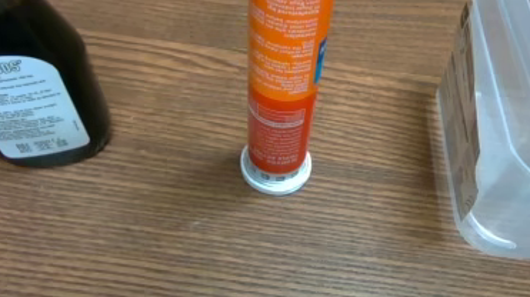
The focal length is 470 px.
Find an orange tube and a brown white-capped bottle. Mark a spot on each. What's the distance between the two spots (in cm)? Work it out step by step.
Orange tube: pixel (285, 66), depth ≈ 15.4 cm
Brown white-capped bottle: pixel (6, 73), depth ≈ 16.2 cm
Offset across the image ≈ 9.9 cm
Depth offset = 16.2 - 15.4 = 0.8 cm
Straight-line distance = √(offset across the image² + depth offset²) = √(9.9² + 0.8²) = 9.9 cm
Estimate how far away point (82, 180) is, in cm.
21.1
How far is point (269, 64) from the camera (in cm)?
15.6
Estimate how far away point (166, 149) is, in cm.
22.6
